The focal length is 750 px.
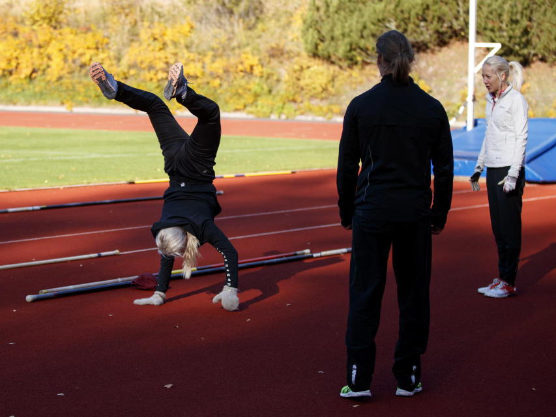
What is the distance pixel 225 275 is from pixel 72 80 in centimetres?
4708

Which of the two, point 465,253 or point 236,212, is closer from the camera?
point 465,253

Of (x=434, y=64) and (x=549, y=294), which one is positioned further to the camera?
(x=434, y=64)

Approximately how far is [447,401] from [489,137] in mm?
3102

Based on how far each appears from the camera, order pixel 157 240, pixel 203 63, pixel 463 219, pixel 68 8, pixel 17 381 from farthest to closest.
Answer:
pixel 68 8 > pixel 203 63 > pixel 463 219 > pixel 157 240 > pixel 17 381

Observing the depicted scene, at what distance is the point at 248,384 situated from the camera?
4653 millimetres

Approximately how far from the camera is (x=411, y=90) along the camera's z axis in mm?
4051

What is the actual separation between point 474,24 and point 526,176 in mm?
4615

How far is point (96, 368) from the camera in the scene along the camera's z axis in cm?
494

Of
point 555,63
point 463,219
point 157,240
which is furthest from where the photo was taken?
point 555,63

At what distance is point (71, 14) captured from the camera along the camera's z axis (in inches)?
2351

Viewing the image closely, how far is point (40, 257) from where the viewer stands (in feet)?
28.4

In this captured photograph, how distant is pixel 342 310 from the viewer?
6.36 meters

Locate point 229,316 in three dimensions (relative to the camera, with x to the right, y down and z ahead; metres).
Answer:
(-0.40, 0.89, 6.23)

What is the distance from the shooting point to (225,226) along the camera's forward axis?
10644 millimetres

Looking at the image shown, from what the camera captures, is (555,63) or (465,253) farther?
(555,63)

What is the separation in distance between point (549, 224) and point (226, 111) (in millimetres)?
35645

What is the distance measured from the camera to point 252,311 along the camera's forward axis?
6396 mm

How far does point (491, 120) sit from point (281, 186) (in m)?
8.39

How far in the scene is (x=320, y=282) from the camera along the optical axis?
7.38 meters

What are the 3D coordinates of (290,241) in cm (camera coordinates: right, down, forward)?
(16, 42, 962)

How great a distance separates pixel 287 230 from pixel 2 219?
4294 mm

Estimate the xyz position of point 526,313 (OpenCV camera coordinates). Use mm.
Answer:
(2083, 875, 6279)
